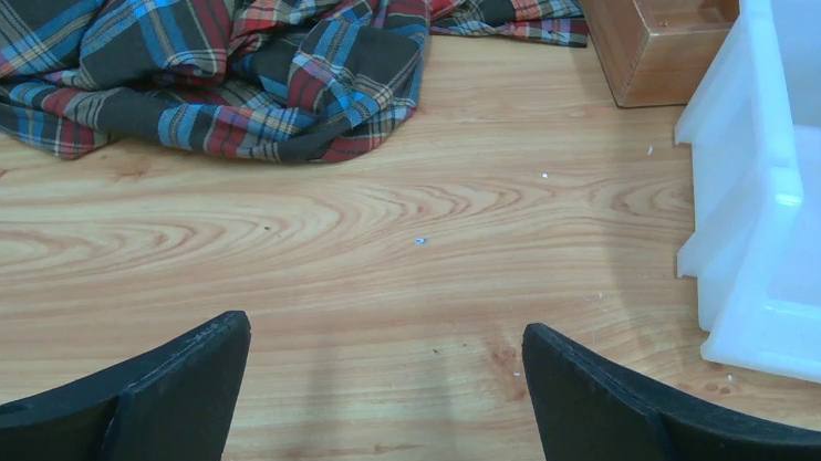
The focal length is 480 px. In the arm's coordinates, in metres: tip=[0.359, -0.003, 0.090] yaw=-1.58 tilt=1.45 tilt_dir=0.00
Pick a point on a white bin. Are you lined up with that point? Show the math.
White bin: at (761, 124)
Spot straight below the gripper: (403, 405)
Offset right in the image ≈ 0.140 m
Offset up in the image ≈ 0.078 m
Image right, in the arm's axes = (cos(yaw), sin(yaw)) = (cos(-1.58), sin(-1.58)) = (-0.009, -1.000)
Image up, in the arm's axes = (-sin(yaw), cos(yaw)) = (1.000, -0.009)
Move = offset right × image right + offset up × image up = 0.140 × (-0.009, -1.000) + 0.078 × (1.000, -0.009) = (0.077, -0.141) m
Goal = tip + move = (0.359, -0.003) + (0.077, -0.141) = (0.436, -0.144) m
Length of the move = √(0.077² + (-0.141)²) = 0.161 m
Lined up (within 0.02 m)? 0.161 ≥ 0.02, so no
